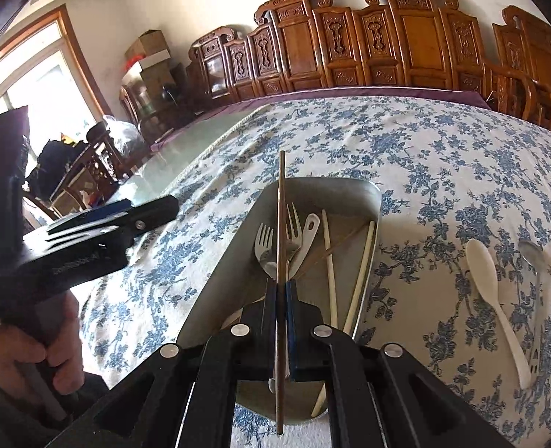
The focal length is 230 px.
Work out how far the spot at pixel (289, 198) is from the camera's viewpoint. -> around 25.3 cm
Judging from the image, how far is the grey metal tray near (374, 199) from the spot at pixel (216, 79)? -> around 176.8 cm
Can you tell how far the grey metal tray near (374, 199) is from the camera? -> around 19.9 cm
